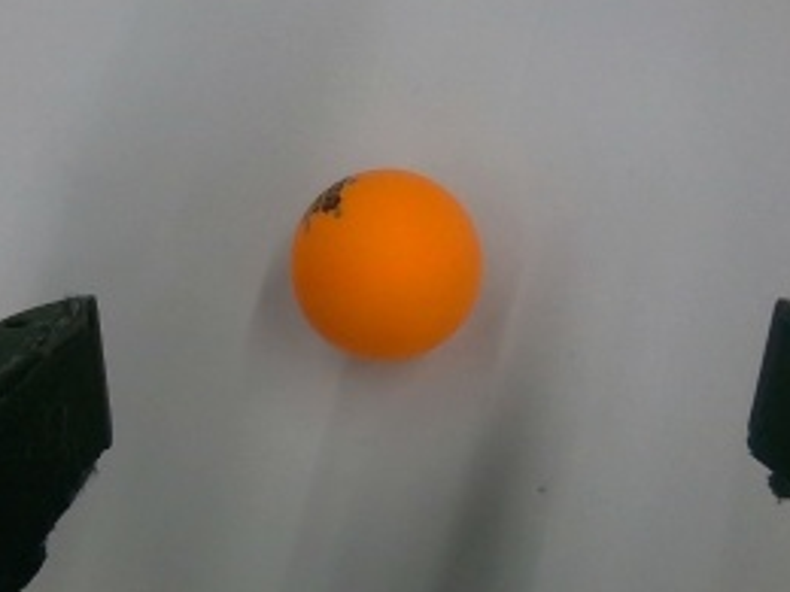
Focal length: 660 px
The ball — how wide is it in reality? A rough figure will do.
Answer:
4cm
